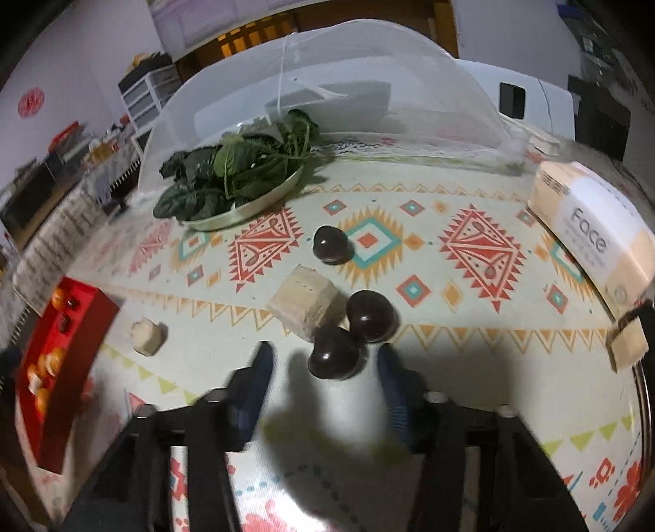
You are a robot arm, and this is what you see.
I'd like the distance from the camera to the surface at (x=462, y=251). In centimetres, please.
16.3 centimetres
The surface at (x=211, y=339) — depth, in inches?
6.4 inches
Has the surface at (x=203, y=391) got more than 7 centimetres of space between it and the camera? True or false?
True
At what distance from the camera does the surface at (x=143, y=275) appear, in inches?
9.2 inches
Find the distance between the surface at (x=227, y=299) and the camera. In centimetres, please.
18.2 centimetres
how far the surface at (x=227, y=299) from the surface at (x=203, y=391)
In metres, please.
0.072 metres
